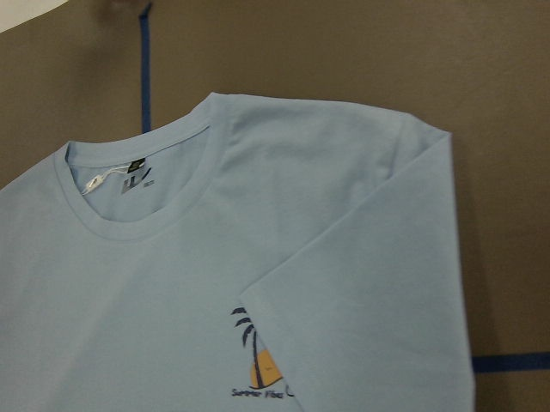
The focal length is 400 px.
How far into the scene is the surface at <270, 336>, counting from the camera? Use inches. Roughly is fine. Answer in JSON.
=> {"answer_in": 11}
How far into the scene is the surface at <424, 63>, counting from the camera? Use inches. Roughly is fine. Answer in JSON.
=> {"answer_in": 12}
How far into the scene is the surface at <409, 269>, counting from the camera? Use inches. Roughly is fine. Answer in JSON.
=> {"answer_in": 10}
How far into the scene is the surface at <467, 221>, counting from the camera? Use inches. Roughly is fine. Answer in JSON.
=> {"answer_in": 10}
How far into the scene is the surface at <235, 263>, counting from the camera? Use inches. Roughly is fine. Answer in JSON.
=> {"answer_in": 12}
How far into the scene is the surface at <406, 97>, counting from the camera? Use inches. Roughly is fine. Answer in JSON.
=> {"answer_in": 12}
